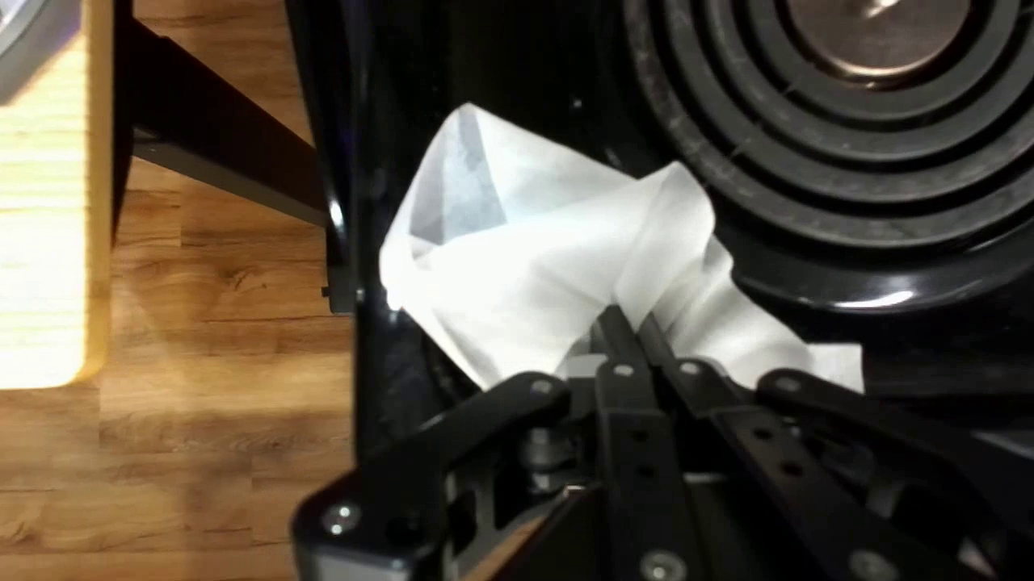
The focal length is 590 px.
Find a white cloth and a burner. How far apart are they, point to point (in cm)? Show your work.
White cloth: pixel (536, 239), depth ≈ 16.9 cm
Burner: pixel (874, 37), depth ≈ 16.6 cm
Offset in the image plane ≈ 11.0 cm
Depth offset = 16.9 − 16.6 = 0.3 cm
Distance = √(offset in the image plane² + depth offset²) = √(11.0² + 0.3²) = 11.0 cm
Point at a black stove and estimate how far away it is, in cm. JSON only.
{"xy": [838, 107], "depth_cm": 16.6}
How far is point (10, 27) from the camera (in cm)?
28.0
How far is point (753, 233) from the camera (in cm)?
17.0
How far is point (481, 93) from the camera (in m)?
0.179
